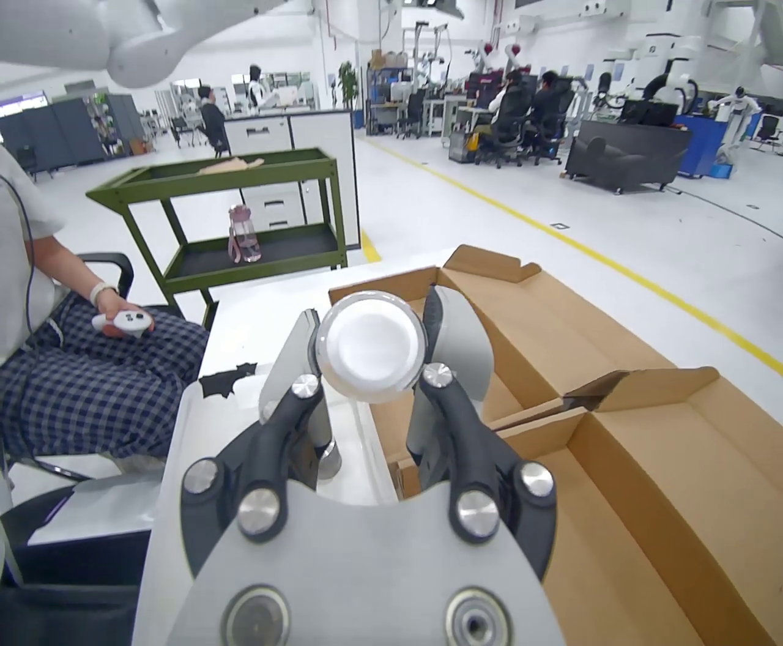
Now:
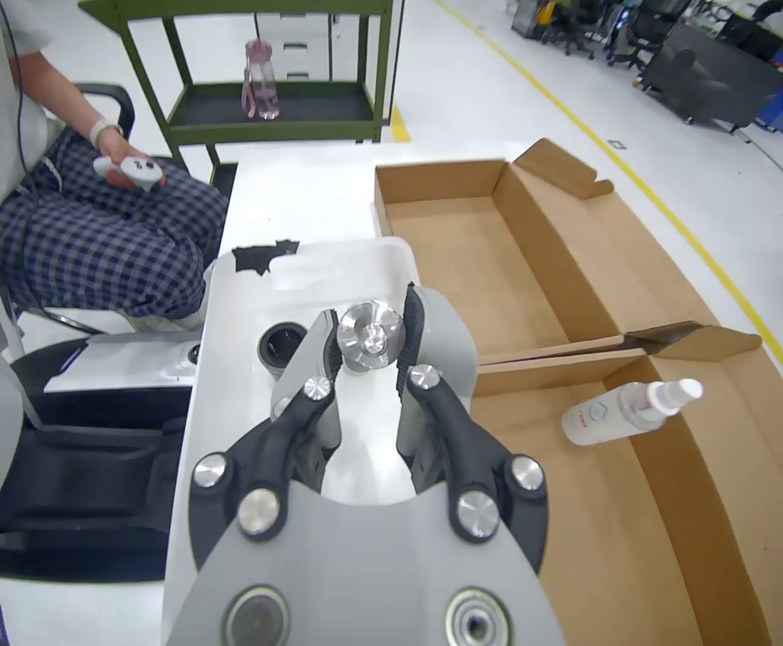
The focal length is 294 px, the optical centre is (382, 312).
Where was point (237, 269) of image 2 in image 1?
[205, 395]
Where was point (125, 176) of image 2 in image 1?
[117, 328]
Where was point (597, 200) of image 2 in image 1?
[530, 281]
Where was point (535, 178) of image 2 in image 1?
[466, 275]
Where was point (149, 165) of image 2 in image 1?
[139, 316]
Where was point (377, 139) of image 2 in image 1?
[344, 264]
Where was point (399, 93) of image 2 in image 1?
[365, 223]
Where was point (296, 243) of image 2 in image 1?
[254, 365]
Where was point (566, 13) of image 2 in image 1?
[489, 138]
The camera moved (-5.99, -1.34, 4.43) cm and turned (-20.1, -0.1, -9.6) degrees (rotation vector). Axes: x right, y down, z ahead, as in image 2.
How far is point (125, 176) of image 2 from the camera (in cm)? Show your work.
Same point in image 1: (117, 328)
Lens distortion: too large to triangulate
Depth ≈ 53.0 cm
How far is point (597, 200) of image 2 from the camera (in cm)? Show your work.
Same point in image 1: (530, 281)
Lens distortion: too large to triangulate
Depth ≈ 51.9 cm
